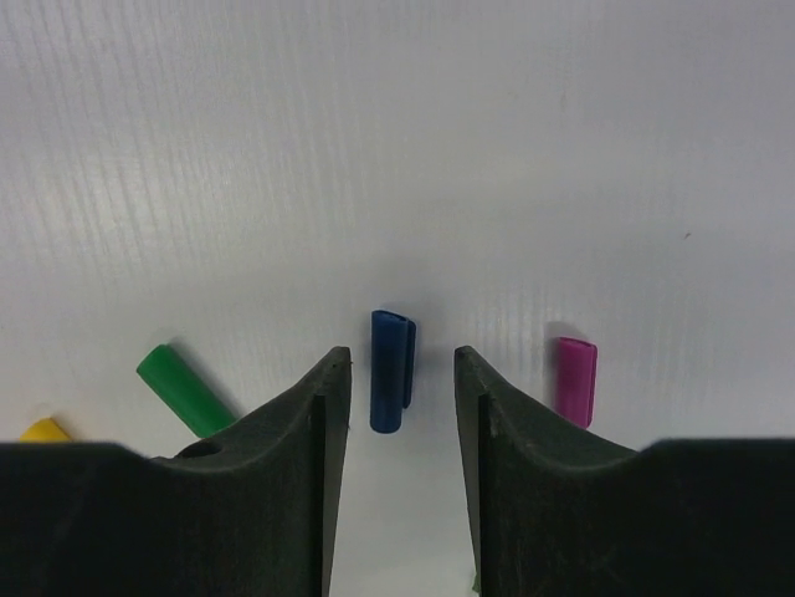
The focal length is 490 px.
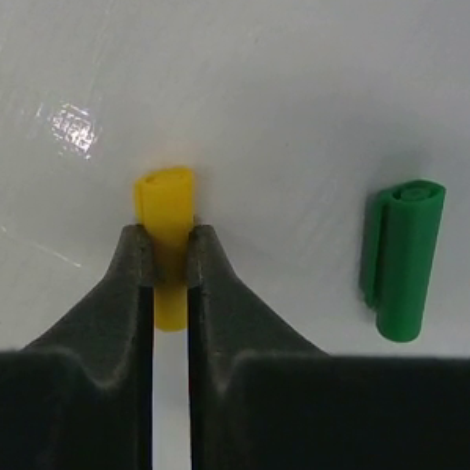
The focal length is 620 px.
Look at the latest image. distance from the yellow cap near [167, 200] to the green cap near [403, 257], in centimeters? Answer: 6
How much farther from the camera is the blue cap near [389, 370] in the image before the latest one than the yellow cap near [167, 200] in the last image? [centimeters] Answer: 2
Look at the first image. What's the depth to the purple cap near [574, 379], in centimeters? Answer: 16
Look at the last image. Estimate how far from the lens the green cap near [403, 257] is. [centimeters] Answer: 14
